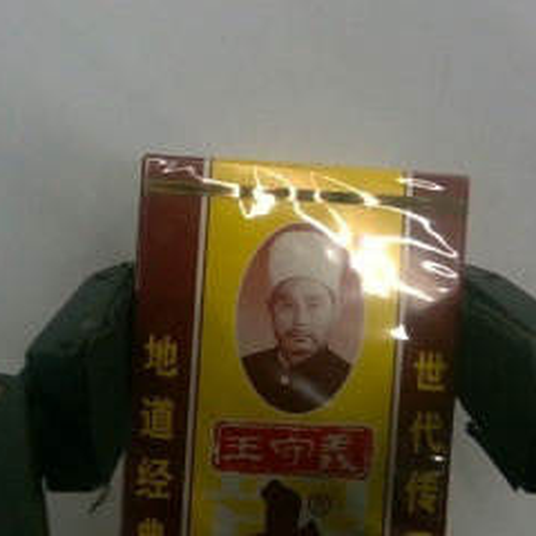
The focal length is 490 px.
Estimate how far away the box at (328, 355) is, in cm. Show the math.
Physical size ≈ 5.4 cm
Edge pixels: (134, 344), (455, 363)
Apparent size = √((455 − 134)² + (363 − 344)²) = 322 px
Distance from the camera = focal length × physical size ÷ apparent size = 490 × 5.4 ÷ 322 = 8.2 cm
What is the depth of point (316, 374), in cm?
8.2
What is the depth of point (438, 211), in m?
0.08
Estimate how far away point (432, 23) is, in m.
0.11
